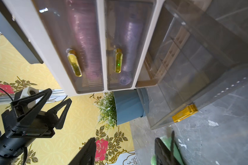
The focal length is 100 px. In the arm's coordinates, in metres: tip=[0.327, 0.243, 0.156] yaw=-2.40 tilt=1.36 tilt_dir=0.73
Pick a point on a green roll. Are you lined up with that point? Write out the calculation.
Green roll: pixel (177, 150)
Where the gripper would land, going straight down: (244, 119)
Error right in the image ≈ -0.059 m
Error up in the image ≈ -0.145 m
Image right, in the arm's axes = (cos(yaw), sin(yaw)) = (cos(-2.40), sin(-2.40)) = (-0.737, -0.675)
Image up, in the arm's axes = (-sin(yaw), cos(yaw)) = (0.675, -0.737)
Move = error right × image right + error up × image up = -0.059 × (-0.737, -0.675) + (-0.145) × (0.675, -0.737) = (-0.054, 0.147) m
Target = tip + move = (0.327, 0.243) + (-0.054, 0.147) = (0.273, 0.390) m
Distance to move = √((-0.054)² + 0.147²) = 0.157 m
Lined up (within 0.02 m)? 0.157 ≥ 0.02, so no
